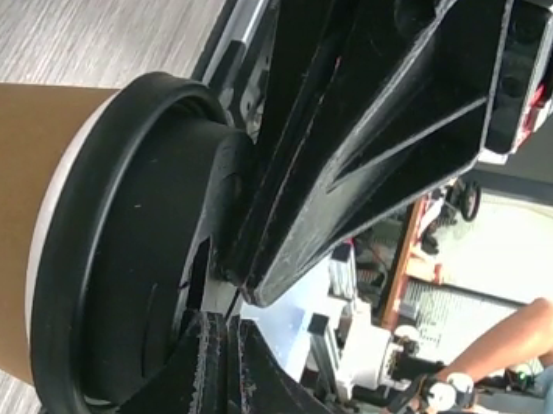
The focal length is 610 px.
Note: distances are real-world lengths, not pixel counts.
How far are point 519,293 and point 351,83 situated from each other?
434.6cm

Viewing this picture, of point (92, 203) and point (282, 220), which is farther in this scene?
point (282, 220)

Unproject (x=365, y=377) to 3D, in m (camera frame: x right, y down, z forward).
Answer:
(0.158, 0.306, 1.090)

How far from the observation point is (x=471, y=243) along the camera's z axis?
14.202 ft

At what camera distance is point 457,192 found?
14.144ft

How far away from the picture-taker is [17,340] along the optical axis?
11.8 cm

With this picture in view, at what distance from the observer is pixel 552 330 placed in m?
1.05

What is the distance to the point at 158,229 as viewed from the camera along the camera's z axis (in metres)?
0.12

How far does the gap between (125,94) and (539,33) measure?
0.309ft

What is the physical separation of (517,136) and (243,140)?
7.8cm

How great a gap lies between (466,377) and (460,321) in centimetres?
297.4

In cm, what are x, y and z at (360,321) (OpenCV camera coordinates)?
(15.1, 20.9, 111.4)

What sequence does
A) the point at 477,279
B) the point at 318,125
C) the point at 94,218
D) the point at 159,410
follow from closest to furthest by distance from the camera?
the point at 159,410 < the point at 94,218 < the point at 318,125 < the point at 477,279

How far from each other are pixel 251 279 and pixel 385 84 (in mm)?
57

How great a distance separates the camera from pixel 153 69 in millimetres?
313

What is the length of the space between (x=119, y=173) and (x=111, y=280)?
2.1 cm

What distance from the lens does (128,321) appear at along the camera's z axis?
0.12 meters

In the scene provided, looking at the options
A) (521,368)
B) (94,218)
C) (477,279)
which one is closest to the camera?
(94,218)

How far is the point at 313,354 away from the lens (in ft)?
3.07

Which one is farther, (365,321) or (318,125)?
(365,321)

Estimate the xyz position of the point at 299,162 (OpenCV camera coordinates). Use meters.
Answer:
(0.005, -0.010, 0.146)

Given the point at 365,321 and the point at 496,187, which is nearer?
the point at 365,321

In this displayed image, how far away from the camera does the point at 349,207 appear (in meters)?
0.17
